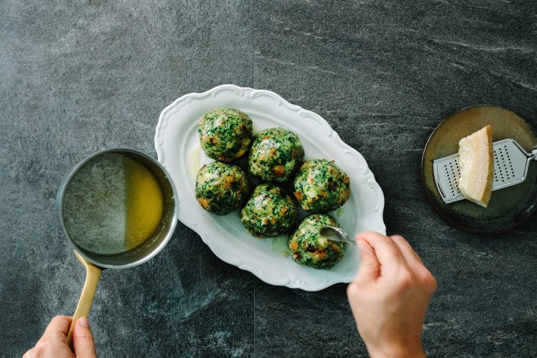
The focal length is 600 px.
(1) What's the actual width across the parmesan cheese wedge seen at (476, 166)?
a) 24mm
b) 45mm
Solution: b)
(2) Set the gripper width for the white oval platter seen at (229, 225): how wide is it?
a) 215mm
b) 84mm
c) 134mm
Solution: a)
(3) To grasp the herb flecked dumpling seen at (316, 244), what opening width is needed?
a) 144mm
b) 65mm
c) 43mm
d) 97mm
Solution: b)
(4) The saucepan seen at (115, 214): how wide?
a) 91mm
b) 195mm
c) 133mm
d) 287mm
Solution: c)
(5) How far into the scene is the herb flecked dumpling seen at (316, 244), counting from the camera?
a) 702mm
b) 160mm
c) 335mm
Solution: a)
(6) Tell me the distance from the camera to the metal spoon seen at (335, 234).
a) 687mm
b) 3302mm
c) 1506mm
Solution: a)
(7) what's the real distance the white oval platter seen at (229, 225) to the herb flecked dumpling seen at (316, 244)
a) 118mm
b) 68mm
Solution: a)
